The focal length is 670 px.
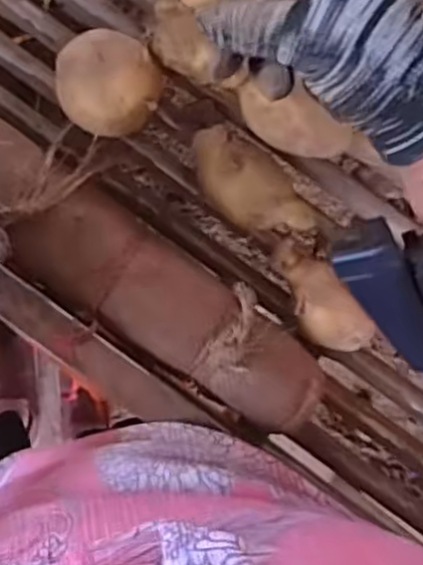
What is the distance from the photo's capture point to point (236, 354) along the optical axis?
410 millimetres

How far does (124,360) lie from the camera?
40.2cm

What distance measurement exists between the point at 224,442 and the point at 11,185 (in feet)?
0.640

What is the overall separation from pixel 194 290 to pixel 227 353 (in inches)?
1.65

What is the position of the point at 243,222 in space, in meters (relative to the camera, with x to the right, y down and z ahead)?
(0.019, -0.040, 0.440)

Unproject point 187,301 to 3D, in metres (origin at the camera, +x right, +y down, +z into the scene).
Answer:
(-0.016, 0.010, 0.412)

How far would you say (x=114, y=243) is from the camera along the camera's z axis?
406 mm

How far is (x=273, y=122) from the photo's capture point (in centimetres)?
42.0

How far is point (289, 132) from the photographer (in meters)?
0.423

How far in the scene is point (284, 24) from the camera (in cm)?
28.3

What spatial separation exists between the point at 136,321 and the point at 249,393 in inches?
3.12

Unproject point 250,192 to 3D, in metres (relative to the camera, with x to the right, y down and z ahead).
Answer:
(0.023, -0.058, 0.436)

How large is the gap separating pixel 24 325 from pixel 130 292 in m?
0.067

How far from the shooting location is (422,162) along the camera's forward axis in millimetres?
314

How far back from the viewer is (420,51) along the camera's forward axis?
283 mm

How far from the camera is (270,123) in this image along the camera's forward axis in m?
0.420
